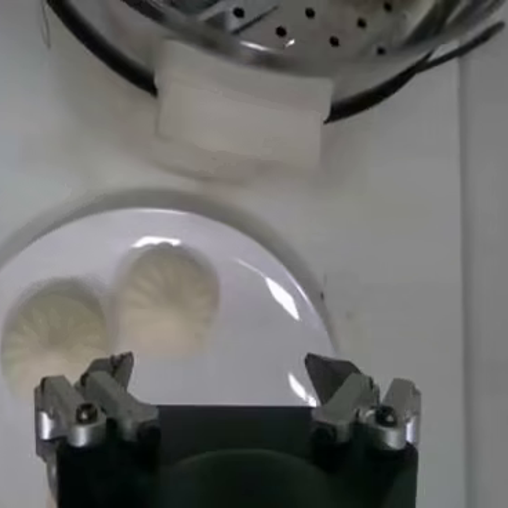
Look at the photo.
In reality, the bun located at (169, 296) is 9 cm wide.
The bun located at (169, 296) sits 38 cm from the camera.
